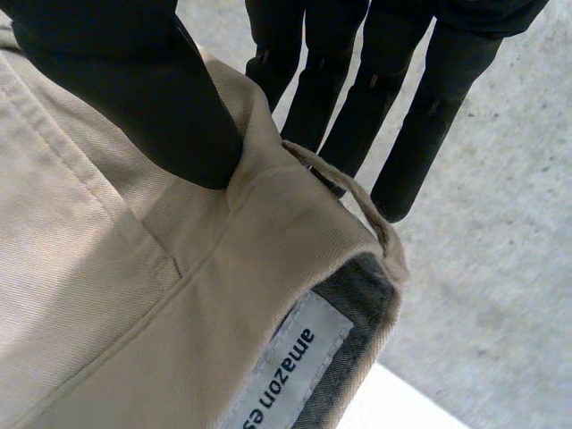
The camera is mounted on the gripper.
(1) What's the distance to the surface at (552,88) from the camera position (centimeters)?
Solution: 46.3 centimeters.
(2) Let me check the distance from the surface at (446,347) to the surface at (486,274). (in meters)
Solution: 0.123 meters.
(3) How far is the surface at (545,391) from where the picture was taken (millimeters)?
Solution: 478 millimeters.
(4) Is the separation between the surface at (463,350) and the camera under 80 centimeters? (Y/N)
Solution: Y.
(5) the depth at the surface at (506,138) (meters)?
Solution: 0.484 meters.
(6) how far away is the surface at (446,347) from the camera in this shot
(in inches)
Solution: 20.5 inches.
